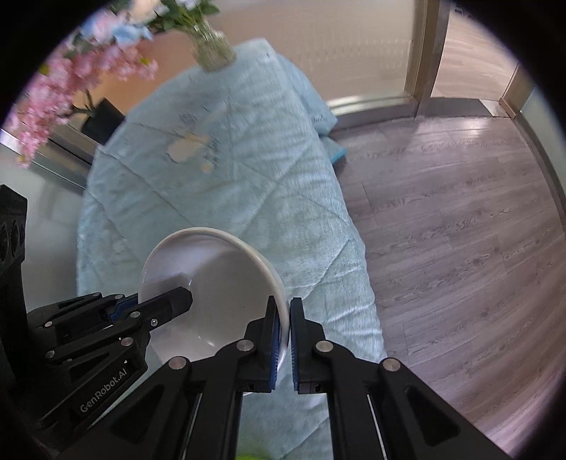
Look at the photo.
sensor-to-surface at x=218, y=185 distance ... 0.280 m
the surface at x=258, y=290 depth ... 0.140 m
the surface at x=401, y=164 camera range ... 0.719 m
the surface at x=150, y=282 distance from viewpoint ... 0.123 m
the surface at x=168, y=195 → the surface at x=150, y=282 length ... 0.225 m
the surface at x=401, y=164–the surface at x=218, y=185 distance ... 0.738 m
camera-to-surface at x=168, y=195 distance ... 0.301 m
